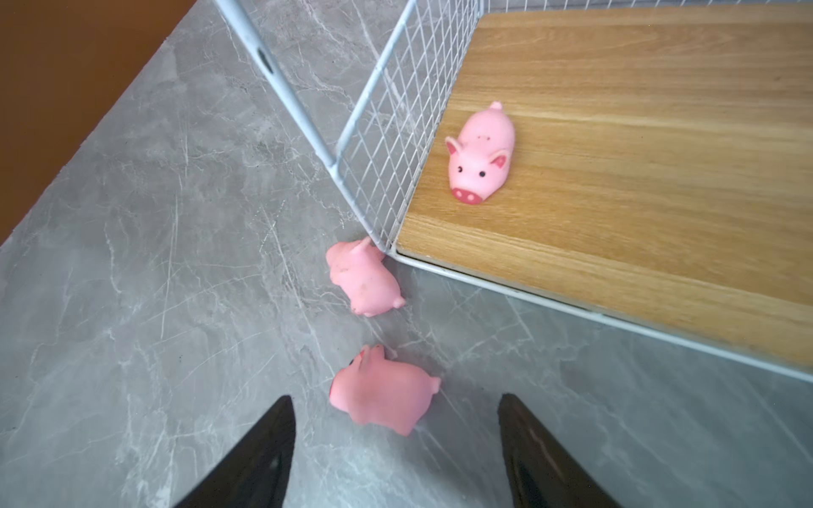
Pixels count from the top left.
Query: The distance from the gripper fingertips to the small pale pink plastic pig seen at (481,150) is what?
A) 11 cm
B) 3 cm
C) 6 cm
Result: A
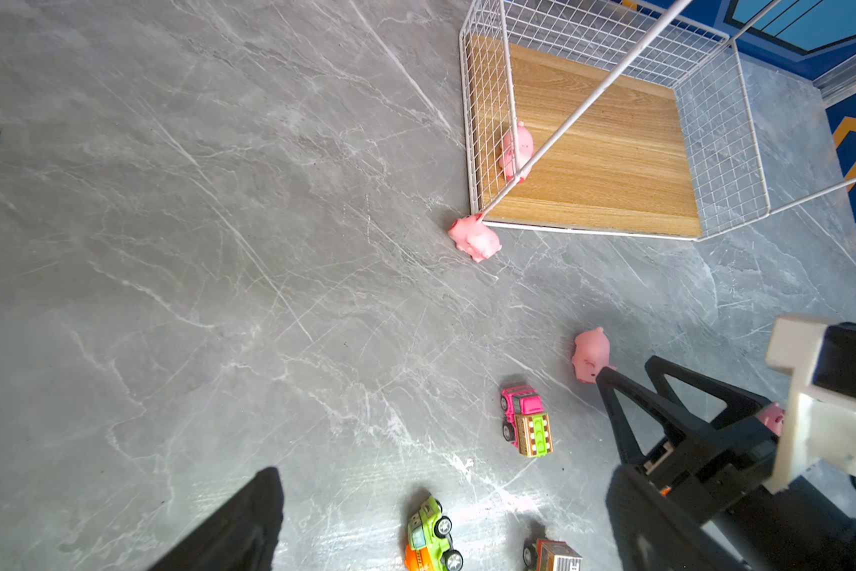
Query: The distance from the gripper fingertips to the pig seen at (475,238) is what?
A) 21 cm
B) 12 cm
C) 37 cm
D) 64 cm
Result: A
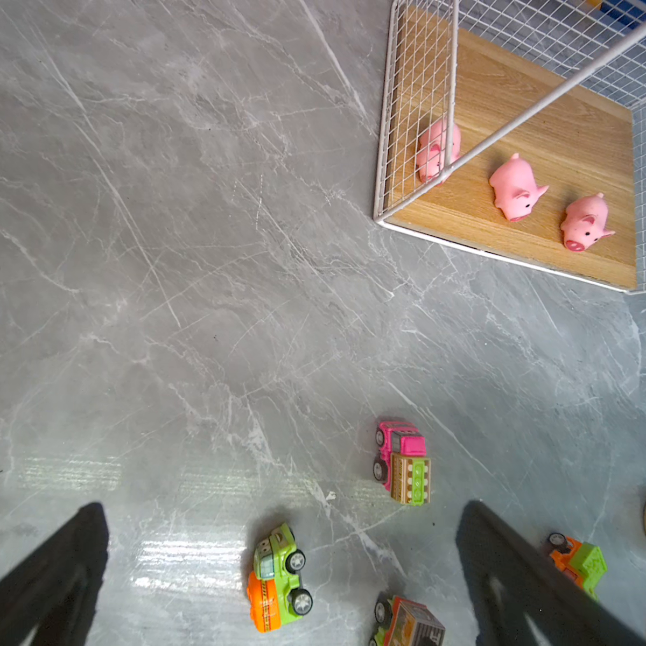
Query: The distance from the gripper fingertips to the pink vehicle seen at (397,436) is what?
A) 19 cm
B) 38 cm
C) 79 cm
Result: A
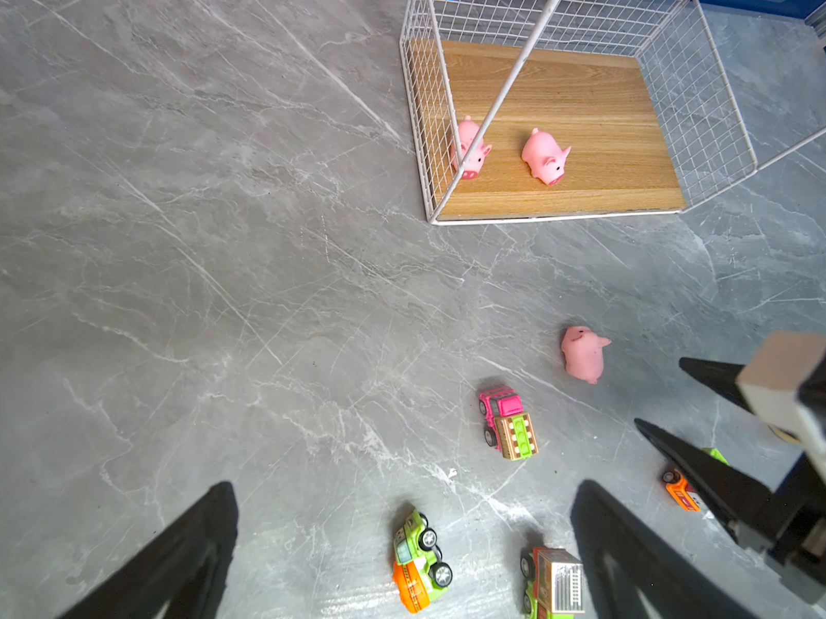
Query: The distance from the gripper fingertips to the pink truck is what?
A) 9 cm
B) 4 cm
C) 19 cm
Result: C
